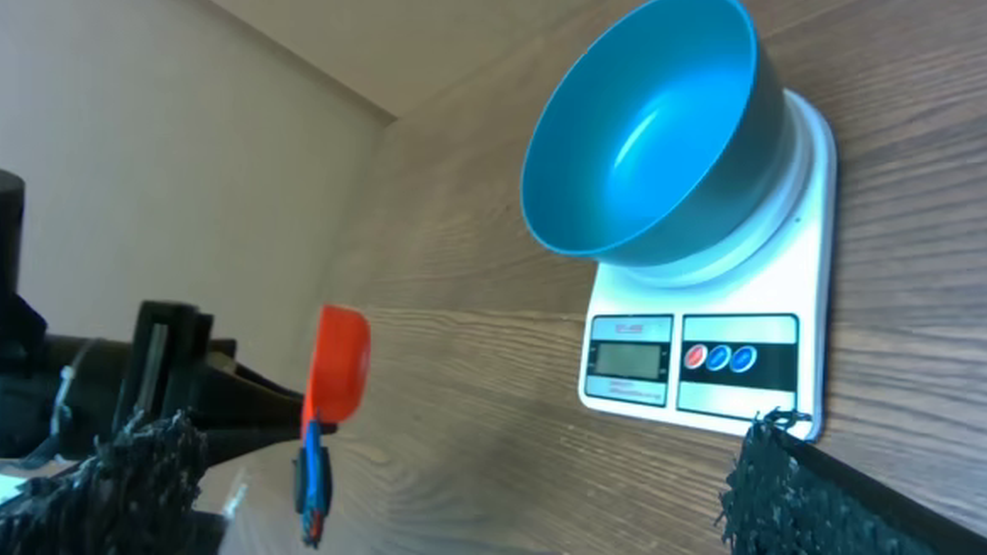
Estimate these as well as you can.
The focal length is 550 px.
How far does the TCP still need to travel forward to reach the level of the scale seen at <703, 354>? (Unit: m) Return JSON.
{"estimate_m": 0.185}

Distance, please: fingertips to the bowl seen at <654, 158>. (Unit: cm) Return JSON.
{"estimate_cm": 31.8}

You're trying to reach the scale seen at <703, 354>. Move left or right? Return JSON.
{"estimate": "right"}

